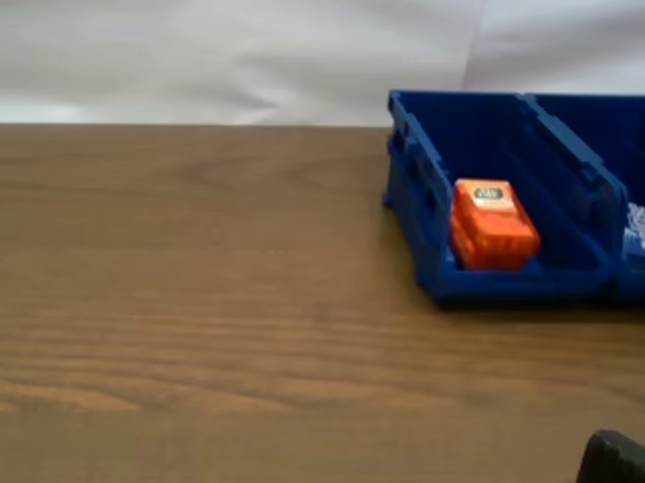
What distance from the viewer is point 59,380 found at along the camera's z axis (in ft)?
1.068

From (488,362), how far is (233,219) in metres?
0.201

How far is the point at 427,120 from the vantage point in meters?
0.496

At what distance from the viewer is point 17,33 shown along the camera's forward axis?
536 mm

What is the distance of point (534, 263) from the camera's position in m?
0.434

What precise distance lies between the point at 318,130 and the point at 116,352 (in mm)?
334

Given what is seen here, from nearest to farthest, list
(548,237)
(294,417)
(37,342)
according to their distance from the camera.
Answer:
(294,417) < (37,342) < (548,237)

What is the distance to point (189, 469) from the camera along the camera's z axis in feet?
0.957

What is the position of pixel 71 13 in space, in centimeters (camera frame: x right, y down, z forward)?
(-21.4, -19.5, 53.3)

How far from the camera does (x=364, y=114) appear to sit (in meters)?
0.615

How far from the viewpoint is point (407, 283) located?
425 mm

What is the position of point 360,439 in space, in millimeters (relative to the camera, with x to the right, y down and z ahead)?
(17, 94, 317)

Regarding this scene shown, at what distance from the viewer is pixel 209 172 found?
20.83 inches

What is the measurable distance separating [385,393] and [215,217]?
19.4cm

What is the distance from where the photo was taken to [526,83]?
2.023 ft

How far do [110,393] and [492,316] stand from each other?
0.225 meters

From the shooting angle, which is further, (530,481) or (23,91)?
(23,91)

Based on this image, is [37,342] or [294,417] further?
[37,342]

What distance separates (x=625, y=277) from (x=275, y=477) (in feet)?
0.758

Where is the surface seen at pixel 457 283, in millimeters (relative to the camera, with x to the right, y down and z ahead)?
(76, 24, 385)

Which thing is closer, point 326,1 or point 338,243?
point 338,243

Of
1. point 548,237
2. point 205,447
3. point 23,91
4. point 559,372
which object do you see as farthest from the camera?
point 23,91

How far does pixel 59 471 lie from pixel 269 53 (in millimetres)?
401
